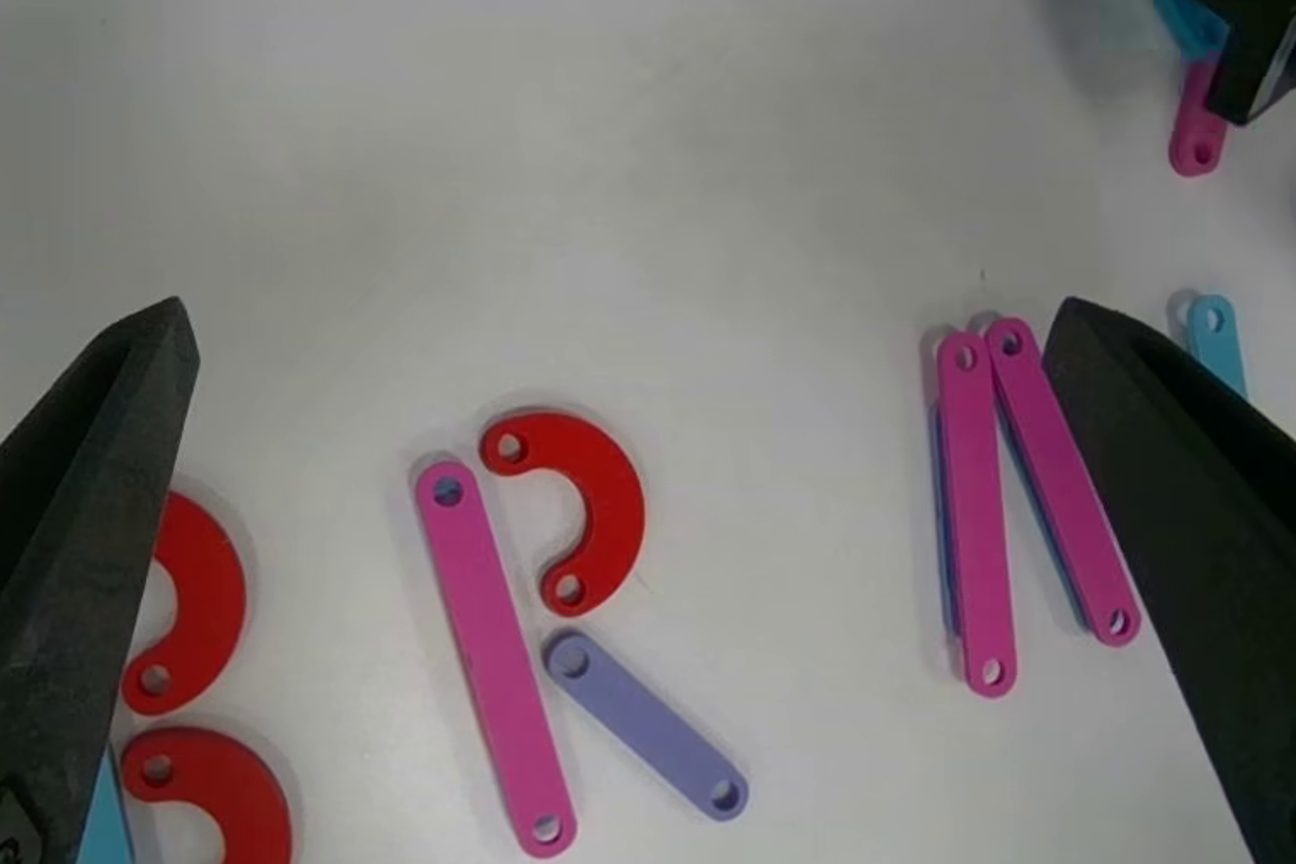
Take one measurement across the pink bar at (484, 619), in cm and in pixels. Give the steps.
Actual span ≈ 13.2 cm
Edge pixels: (439, 464), (553, 854)
Span in pixels = sqrt((553 - 439)^2 + (854 - 464)^2) = 406 px
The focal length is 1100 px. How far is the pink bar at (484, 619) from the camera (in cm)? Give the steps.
Distance = focal length * actual span / span in pixels = 1100 * 13.2 / 406 = 35.8 cm
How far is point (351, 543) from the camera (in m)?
0.35
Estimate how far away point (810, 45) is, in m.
0.40
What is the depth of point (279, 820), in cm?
33.7
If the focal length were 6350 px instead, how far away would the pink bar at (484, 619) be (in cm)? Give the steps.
Distance = focal length * actual span / span in pixels = 6350 * 13.2 / 406 = 206.5 cm
